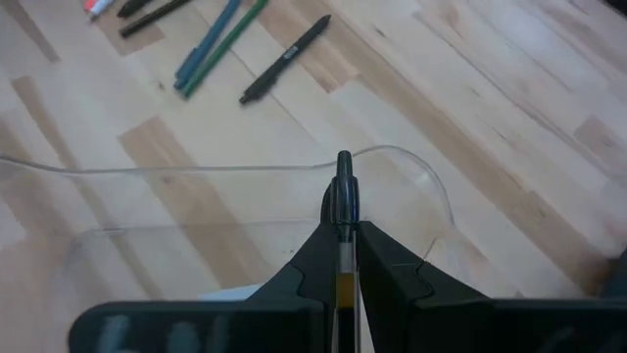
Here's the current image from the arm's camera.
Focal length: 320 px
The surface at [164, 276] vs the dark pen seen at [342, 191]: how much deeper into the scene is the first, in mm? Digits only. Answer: 115
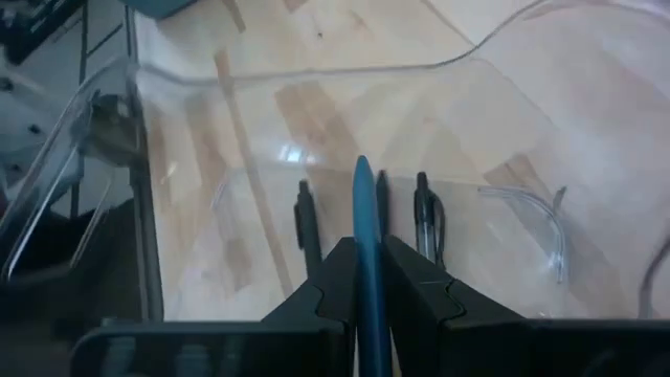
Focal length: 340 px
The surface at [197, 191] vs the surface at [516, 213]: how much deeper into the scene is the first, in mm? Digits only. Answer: 106
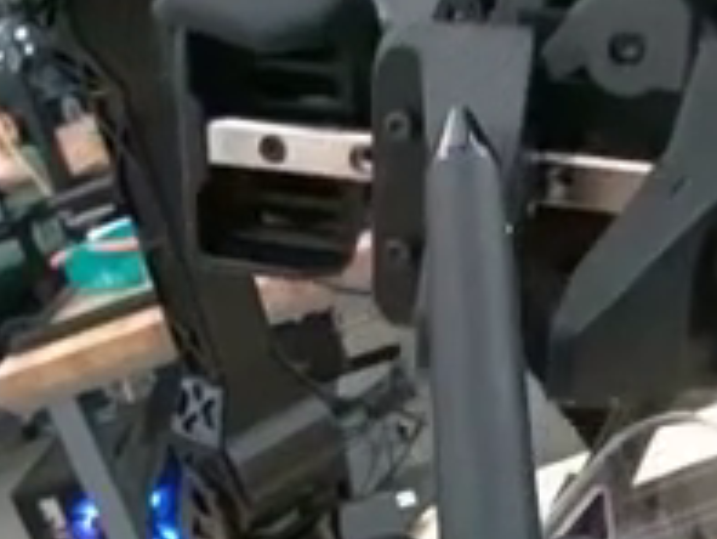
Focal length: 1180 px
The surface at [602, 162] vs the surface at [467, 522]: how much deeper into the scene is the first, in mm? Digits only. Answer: 120
